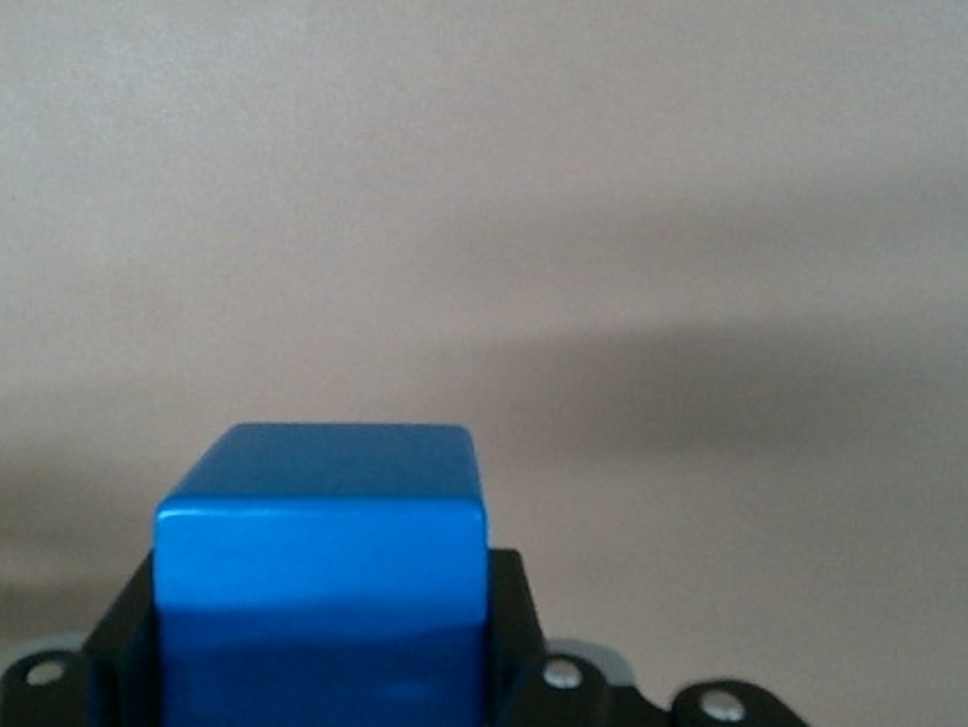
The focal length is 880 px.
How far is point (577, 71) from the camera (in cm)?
34.0
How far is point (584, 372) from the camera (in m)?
0.359
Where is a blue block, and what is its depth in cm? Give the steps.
Pixel: (317, 548)
Edge pixels: (160, 619), (484, 619)
Size in pixels = 484 − 160 = 324 px
True size ≈ 4.8 cm
Distance = focal length × true size / size in pixels = 880 × 4.8 / 324 = 13.0 cm
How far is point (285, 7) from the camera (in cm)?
34.8
